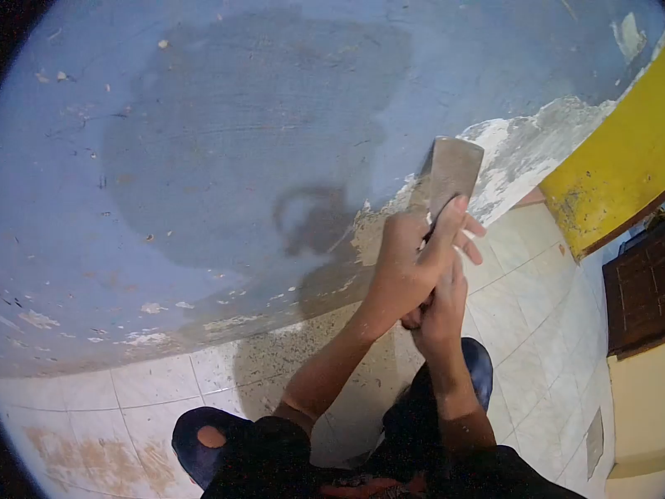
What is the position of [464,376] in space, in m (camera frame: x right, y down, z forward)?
(0.152, 0.150, 0.245)

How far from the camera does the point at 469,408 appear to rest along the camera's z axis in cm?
25.5

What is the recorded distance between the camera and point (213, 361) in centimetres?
60.2

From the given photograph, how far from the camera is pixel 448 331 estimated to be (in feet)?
0.743

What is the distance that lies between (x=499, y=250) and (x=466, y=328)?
1.637 ft

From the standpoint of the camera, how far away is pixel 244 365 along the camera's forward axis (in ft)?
2.018

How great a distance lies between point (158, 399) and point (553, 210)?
241.7 centimetres

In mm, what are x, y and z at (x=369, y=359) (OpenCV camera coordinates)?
(103, 319, 686)

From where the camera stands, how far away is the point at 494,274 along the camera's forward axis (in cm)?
94.4

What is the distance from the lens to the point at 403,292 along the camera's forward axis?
0.208m

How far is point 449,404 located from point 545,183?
196.5 centimetres

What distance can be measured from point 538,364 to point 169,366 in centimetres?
142.1

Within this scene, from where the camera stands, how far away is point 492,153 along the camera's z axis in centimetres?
22.8

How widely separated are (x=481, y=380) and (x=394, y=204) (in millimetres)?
318

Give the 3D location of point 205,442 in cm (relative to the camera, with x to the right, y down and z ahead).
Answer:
(-15.7, 22.2, 20.9)

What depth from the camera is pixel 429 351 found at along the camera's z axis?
0.242 m

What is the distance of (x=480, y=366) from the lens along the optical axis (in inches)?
13.33
